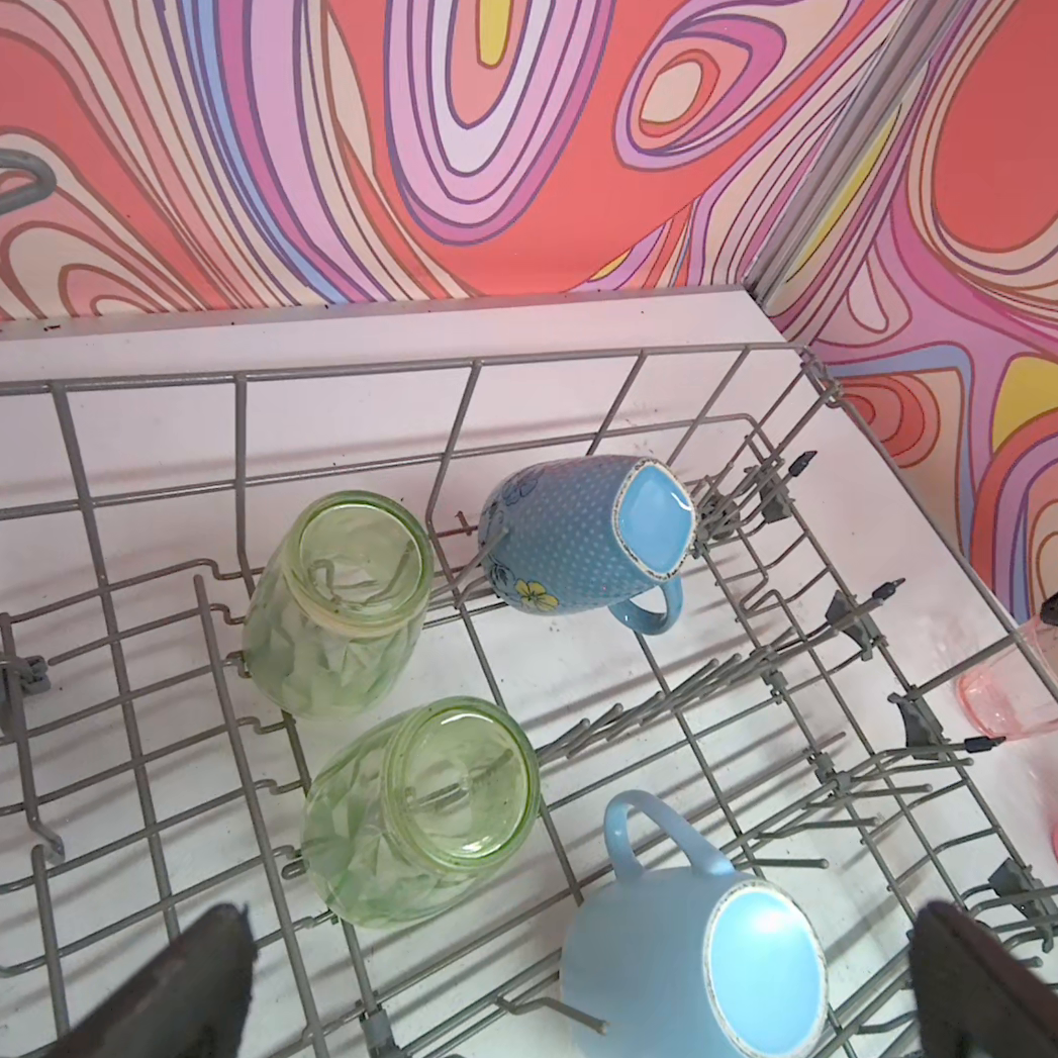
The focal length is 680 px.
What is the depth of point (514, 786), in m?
0.271
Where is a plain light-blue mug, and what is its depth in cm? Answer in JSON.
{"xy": [691, 957], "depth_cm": 25.2}
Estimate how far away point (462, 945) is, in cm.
34.7
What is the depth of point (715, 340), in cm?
75.9
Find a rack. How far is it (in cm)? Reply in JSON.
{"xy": [4, 730], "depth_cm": 32.0}
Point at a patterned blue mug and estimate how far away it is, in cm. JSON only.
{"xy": [584, 523], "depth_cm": 31.6}
